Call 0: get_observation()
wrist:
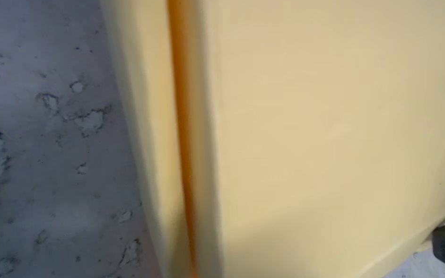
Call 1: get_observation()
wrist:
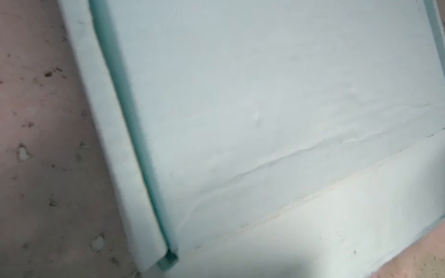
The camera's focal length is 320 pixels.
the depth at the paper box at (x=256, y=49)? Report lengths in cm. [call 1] 10.4 centimeters from the camera.
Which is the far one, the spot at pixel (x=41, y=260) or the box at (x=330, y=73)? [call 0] The spot at pixel (x=41, y=260), it's more distant.
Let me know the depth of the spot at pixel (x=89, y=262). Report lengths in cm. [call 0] Somewhere near 11.7 centimeters.
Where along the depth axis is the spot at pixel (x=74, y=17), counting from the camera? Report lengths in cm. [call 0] 11.6 centimeters from the camera.
